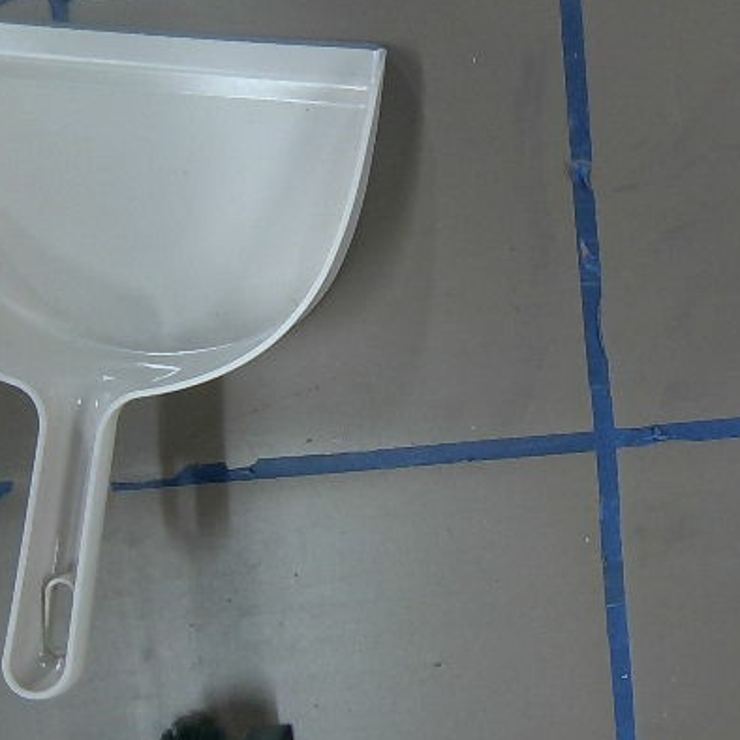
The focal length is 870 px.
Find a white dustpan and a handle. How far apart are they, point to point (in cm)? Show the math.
White dustpan: pixel (121, 209), depth ~ 42.4 cm
Handle: pixel (70, 474), depth ~ 37.4 cm
Offset across the image ~ 12.6 cm
Depth offset = 42.4 - 37.4 = 5.0 cm
Distance = sqrt(offset across the image**2 + depth offset**2) = sqrt(12.6**2 + 5.0**2) = 13.6 cm
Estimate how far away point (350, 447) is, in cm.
43.6
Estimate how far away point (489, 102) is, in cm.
41.2
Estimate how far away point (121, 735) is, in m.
0.460
